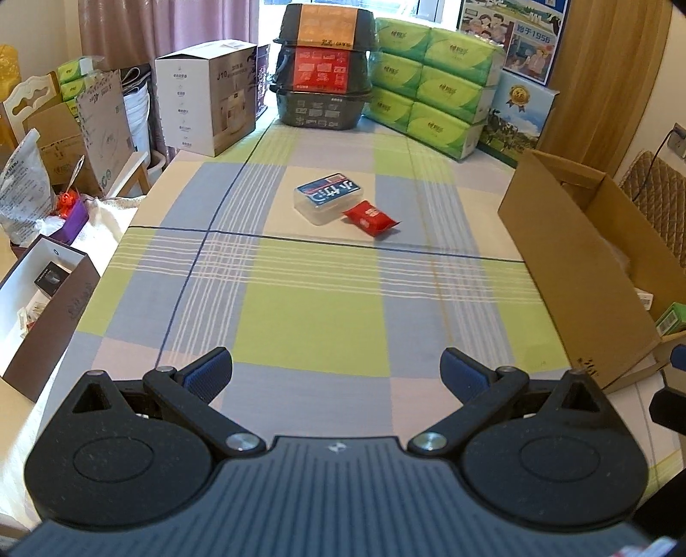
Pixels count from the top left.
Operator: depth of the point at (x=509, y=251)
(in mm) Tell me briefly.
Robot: Measured from the camera, the point at (x=509, y=251) is 427 mm away.
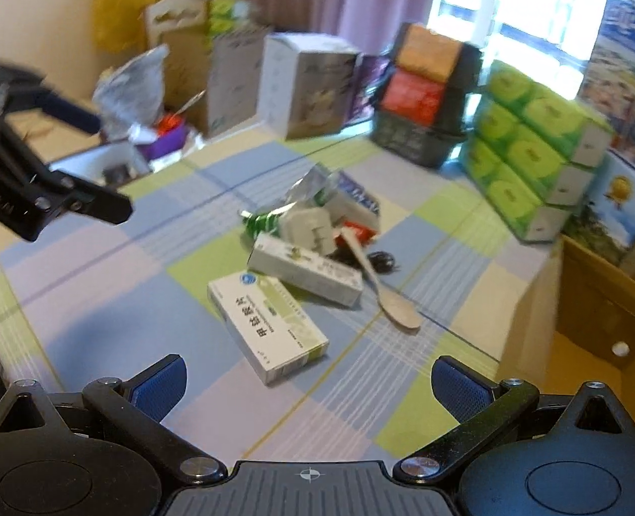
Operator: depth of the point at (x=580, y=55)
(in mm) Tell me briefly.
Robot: Measured from the camera, the point at (x=580, y=55) is 1208 mm away.
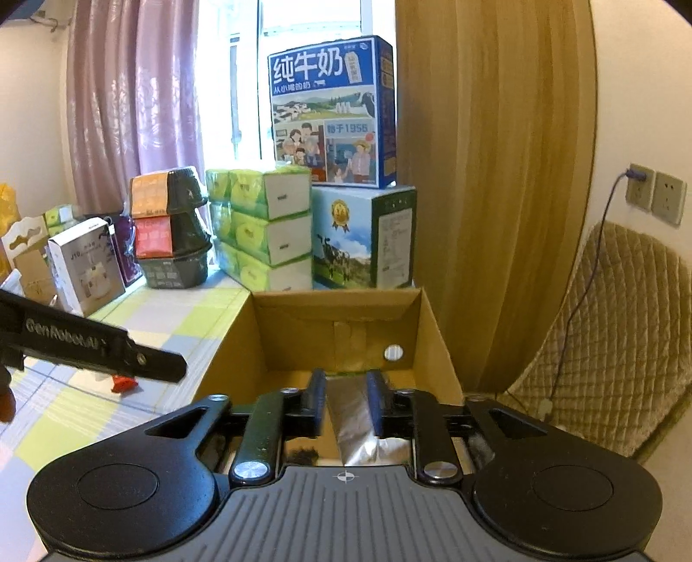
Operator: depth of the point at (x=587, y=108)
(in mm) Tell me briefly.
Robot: Measured from the camera, the point at (x=587, y=108) is 508 mm away.
